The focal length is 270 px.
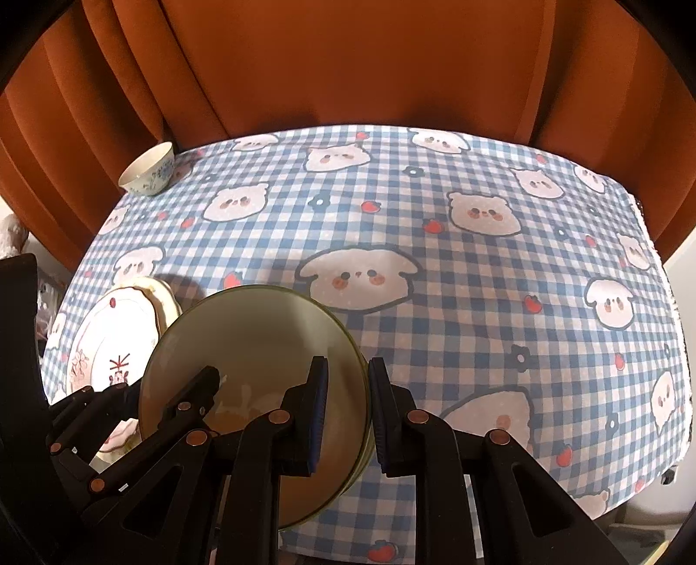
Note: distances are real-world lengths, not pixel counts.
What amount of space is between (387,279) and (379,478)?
0.600 ft

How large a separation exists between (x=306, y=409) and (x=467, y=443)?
2.13 inches

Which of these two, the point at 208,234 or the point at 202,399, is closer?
the point at 202,399

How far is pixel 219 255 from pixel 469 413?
1.032ft

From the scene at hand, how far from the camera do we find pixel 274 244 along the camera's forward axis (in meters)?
0.297

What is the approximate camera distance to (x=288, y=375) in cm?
15.8

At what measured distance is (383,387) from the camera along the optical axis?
96mm

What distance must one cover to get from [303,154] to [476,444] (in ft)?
1.441

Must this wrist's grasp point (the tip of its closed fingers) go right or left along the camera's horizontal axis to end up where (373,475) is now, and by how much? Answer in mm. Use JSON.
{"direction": "right", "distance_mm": 21}

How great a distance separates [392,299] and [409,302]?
0.016m

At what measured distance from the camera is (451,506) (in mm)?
44

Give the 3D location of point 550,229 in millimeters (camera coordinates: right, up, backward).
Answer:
(283, 96, -283)

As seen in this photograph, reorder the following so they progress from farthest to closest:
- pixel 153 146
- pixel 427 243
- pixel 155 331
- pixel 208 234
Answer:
1. pixel 153 146
2. pixel 208 234
3. pixel 427 243
4. pixel 155 331

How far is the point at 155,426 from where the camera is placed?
0.348ft

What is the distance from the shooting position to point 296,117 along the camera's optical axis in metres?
0.416

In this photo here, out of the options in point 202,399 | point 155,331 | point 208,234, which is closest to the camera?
point 202,399

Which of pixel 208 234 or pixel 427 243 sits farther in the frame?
pixel 208 234

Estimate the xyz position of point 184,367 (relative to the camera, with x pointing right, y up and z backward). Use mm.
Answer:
(-99, -43, -140)

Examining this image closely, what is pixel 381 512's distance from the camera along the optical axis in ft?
0.529

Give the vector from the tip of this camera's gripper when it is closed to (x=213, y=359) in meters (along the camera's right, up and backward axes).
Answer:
(-0.085, -0.002, -0.024)

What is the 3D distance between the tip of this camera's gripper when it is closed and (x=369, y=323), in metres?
0.114

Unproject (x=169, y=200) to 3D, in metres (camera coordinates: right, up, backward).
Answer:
(-0.313, 0.174, -0.377)

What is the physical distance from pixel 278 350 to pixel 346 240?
0.168 metres

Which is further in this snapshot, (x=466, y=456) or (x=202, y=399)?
(x=202, y=399)

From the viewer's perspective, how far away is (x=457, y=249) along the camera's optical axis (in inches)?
10.80

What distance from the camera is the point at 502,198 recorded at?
1.026 ft

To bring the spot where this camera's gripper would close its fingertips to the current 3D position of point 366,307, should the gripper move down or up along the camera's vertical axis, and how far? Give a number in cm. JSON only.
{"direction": "up", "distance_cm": 2.8}
